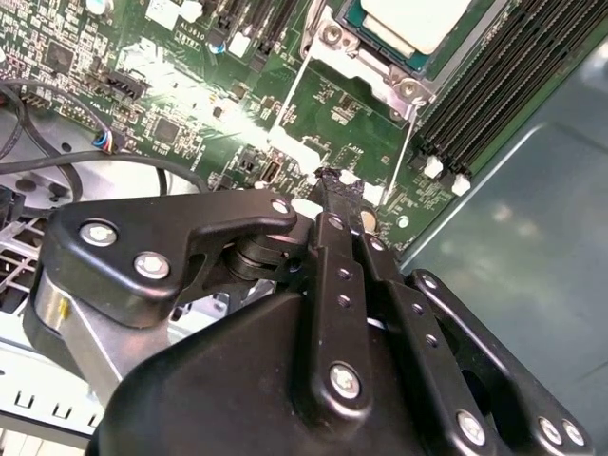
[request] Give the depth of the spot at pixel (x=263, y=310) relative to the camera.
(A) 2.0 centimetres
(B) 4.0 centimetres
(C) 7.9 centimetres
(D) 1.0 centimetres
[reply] C
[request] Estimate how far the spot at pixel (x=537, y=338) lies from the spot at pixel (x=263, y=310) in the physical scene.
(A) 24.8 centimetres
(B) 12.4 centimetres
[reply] B
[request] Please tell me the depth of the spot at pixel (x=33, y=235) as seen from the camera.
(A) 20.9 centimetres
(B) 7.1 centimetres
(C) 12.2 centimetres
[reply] A
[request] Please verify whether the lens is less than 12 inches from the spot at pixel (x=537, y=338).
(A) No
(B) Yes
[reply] B
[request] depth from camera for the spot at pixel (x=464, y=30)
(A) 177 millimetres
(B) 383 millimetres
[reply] A
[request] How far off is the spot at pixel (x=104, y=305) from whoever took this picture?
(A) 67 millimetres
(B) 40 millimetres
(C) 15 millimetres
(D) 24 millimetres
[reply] A
